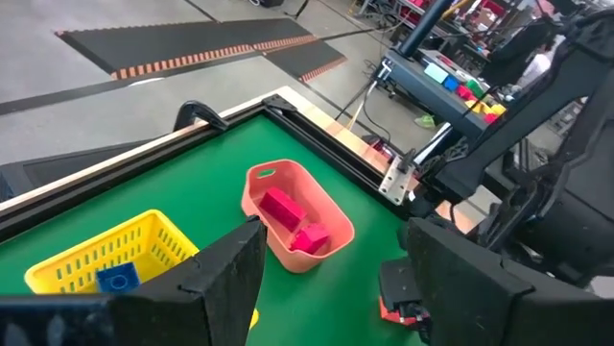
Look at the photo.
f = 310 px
A curtain drawn sideways across the camera's view hides the small red block located at (312,236) sooner than the small blue block located at (118,280). Was it drawn from the left or right?
right

Would rotating the camera to the left push the small blue block located at (118,280) further from the centre of view?
no

